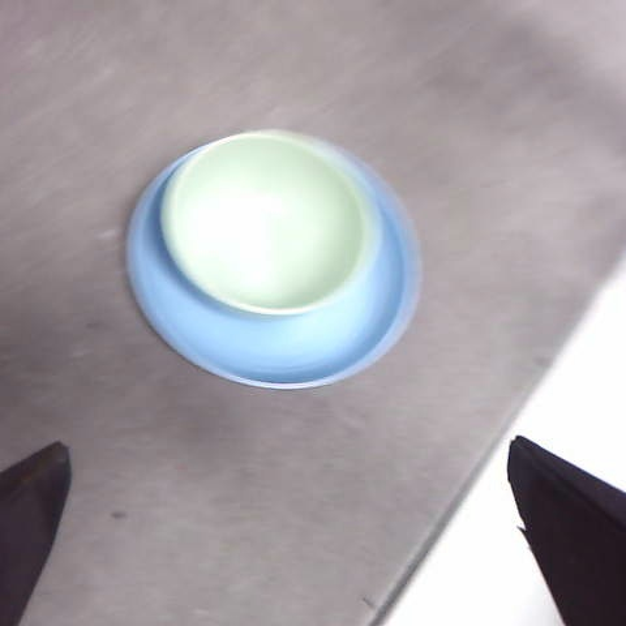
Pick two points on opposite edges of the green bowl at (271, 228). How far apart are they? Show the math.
True span ≈ 13.2 cm
Edge pixels: (212, 142), (321, 303)
Span in pixels = sqrt((321 - 212)^2 + (303 - 142)^2) = 194 px
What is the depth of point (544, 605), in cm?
38.1
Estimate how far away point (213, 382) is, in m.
0.395
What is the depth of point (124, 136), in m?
0.461
